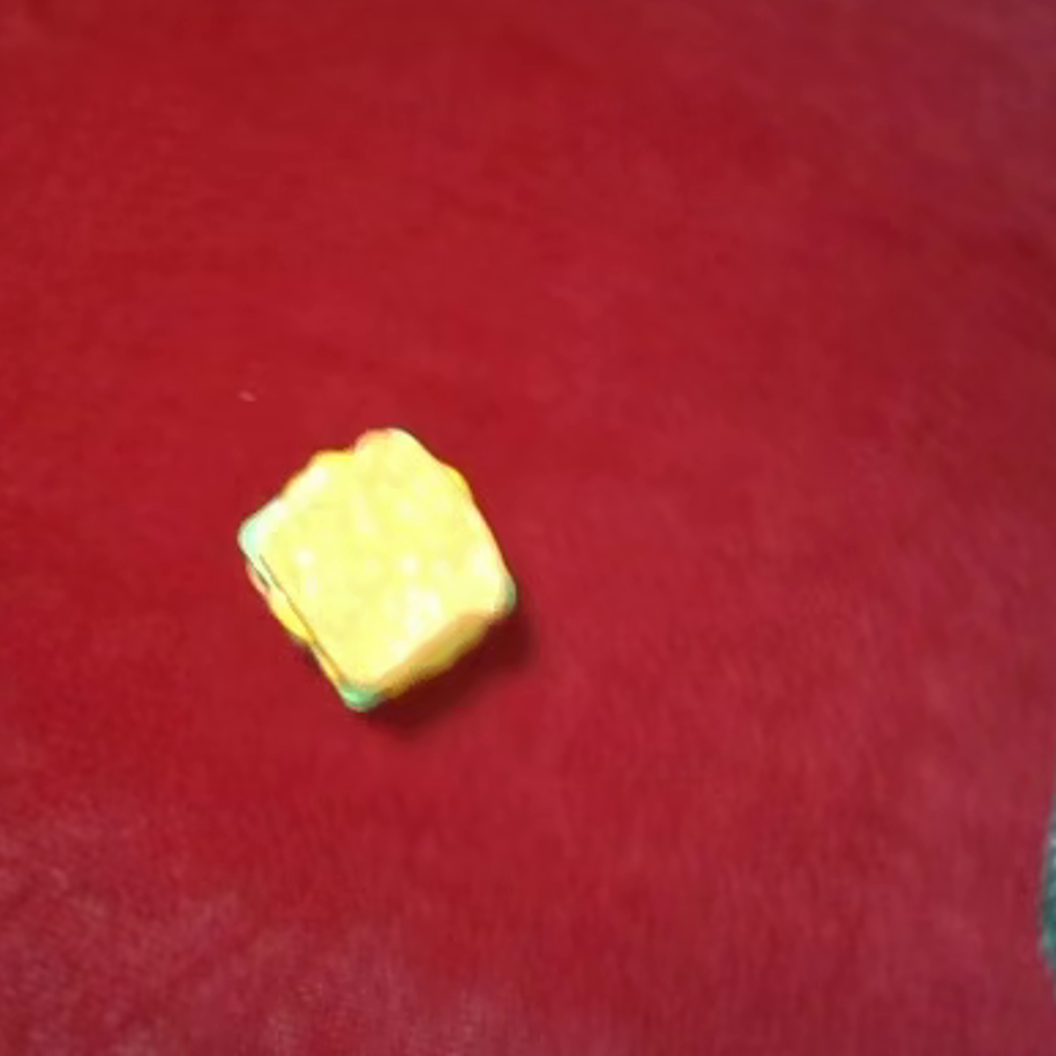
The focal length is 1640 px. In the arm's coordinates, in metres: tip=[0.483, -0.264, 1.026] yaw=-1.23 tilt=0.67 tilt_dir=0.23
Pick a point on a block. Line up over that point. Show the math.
Block: pixel (375, 558)
Going straight down, the gripper lands at: (269, 867)
Offset right in the image ~ 0.023 m
Offset up in the image ~ 0.071 m
Image right, in the arm's axes = (cos(yaw), sin(yaw)) = (cos(-1.23), sin(-1.23)) = (0.334, -0.942)
Image up, in the arm's axes = (-sin(yaw), cos(yaw)) = (0.942, 0.334)
Move = offset right * image right + offset up * image up = 0.023 * (0.334, -0.942) + 0.071 * (0.942, 0.334) = (0.075, 0.002) m
New position = tip + move = (0.483, -0.264) + (0.075, 0.002) = (0.558, -0.262) m
Length of the move = sqrt(0.075**2 + 0.002**2) = 0.075 m
Lined up before moving (within 0.02 m)? 0.075 >= 0.02, so no
